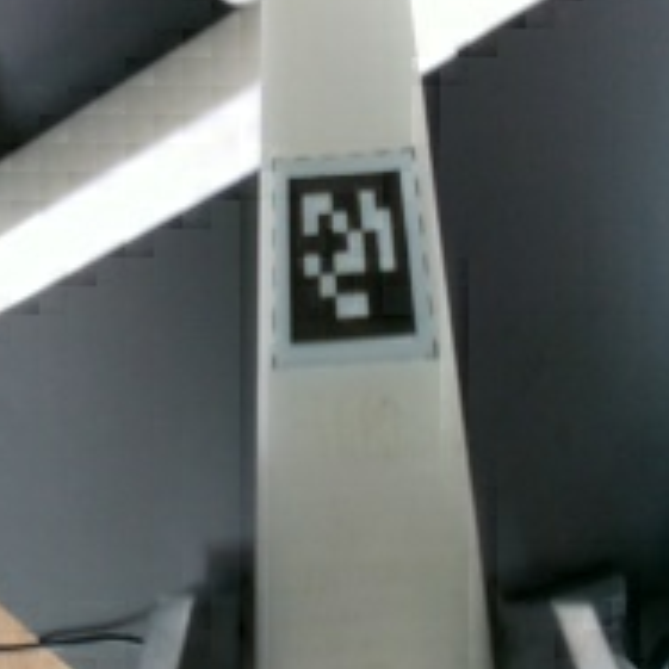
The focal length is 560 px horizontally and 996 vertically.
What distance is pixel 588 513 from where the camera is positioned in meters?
0.421

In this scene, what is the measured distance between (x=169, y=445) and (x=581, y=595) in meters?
0.333

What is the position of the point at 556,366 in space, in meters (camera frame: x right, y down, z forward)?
(0.132, 0.011, 0.339)

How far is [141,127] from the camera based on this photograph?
8.63 inches

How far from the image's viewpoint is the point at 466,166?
0.873 ft

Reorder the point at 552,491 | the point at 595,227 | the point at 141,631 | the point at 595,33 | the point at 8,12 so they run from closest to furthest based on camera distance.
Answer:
the point at 8,12, the point at 595,33, the point at 595,227, the point at 552,491, the point at 141,631

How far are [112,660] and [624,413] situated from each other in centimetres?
41.6

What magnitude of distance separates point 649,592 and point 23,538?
1.633 feet

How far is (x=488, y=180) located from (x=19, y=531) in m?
0.333

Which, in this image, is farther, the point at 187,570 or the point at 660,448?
the point at 187,570

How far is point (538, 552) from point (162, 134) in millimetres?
351

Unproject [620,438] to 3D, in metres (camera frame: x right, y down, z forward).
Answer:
(0.190, 0.039, 0.378)

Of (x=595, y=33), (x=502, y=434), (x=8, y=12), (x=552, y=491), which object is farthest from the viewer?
(x=552, y=491)

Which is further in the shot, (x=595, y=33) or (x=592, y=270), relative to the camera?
(x=592, y=270)

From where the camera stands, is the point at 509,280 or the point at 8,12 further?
the point at 509,280

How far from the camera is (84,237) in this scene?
229 millimetres

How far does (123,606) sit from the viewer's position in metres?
0.445

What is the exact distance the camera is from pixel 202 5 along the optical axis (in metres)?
0.222

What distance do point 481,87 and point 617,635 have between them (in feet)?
1.153

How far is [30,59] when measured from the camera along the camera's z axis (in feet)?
0.746

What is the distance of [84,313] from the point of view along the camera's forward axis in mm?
295

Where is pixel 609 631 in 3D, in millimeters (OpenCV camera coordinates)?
(230, 139, 474)

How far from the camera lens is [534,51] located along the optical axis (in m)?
0.241
